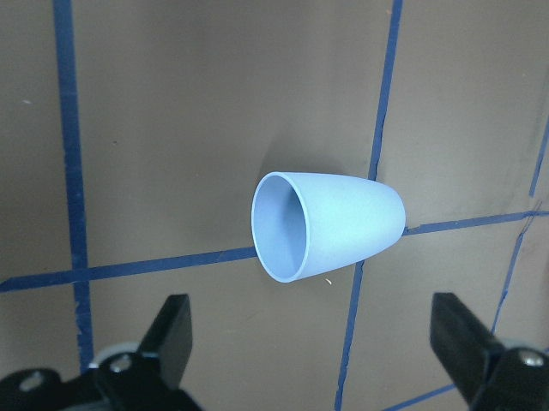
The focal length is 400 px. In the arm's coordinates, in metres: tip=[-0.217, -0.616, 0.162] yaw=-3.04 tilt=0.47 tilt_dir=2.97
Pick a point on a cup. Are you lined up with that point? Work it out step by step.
Cup: pixel (319, 223)
Where the gripper would land: (204, 193)
Error right in the picture ≈ 0.057 m
Error up in the picture ≈ -0.009 m
Picture right, in the arm's axes = (cos(yaw), sin(yaw)) = (cos(-3.04), sin(-3.04)) = (-0.995, -0.101)
Picture up, in the arm's axes = (-sin(yaw), cos(yaw)) = (0.101, -0.995)
Move = error right * picture right + error up * picture up = 0.057 * (-0.995, -0.101) + (-0.009) * (0.101, -0.995) = (-0.058, 0.003) m
Target = tip + move = (-0.217, -0.616) + (-0.058, 0.003) = (-0.275, -0.613) m
Length of the move = sqrt((-0.058)^2 + 0.003^2) = 0.058 m
Lined up (within 0.02 m)? 0.058 >= 0.02, so no
